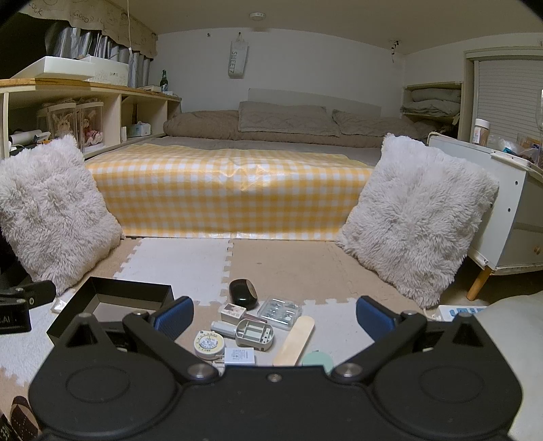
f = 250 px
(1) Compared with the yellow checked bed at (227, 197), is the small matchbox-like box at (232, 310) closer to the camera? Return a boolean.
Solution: True
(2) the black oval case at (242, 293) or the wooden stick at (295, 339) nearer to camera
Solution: The wooden stick.
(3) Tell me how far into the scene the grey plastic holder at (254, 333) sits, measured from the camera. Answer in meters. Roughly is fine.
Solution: ~0.41 m.
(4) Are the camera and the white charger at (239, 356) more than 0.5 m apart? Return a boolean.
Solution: False
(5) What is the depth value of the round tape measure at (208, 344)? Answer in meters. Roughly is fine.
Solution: ~0.38 m.
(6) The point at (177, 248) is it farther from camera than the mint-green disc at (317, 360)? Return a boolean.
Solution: True
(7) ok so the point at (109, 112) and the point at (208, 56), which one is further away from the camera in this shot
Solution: The point at (208, 56).
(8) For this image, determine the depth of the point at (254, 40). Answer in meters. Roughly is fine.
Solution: ~1.62 m.
